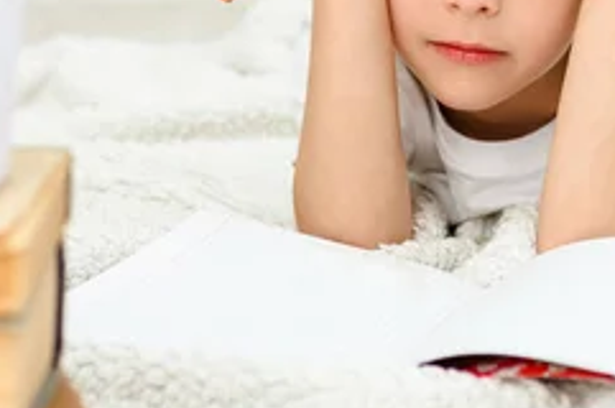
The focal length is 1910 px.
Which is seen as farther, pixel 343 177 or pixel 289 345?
pixel 343 177

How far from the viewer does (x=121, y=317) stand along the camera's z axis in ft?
2.86

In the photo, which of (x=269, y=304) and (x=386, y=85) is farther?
(x=386, y=85)

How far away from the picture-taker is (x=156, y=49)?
5.59 feet

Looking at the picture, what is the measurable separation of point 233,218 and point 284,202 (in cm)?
24

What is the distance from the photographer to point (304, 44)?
1690 millimetres

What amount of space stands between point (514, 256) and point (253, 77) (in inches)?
25.2

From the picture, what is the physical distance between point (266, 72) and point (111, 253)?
616 millimetres

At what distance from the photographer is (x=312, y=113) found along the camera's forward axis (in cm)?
112

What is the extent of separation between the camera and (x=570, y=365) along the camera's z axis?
30.3 inches

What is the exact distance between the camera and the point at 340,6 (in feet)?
3.58

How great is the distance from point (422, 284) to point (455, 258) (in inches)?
6.1

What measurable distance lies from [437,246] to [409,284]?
16 centimetres

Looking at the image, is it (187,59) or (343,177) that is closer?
(343,177)

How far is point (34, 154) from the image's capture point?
628mm

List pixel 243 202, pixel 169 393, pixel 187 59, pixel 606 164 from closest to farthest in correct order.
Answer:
1. pixel 169 393
2. pixel 606 164
3. pixel 243 202
4. pixel 187 59

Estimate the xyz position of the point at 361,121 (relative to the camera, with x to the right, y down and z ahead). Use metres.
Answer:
(0.03, -0.05, 1.11)

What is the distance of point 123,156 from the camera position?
130cm

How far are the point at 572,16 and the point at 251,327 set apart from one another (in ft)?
1.07

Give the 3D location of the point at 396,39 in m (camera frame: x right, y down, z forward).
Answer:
(0.05, -0.10, 1.12)

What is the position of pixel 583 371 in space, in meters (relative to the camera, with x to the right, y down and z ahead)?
(0.11, 0.07, 0.78)

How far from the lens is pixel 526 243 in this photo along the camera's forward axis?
105cm

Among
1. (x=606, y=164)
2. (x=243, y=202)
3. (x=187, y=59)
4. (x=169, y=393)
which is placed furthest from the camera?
(x=187, y=59)
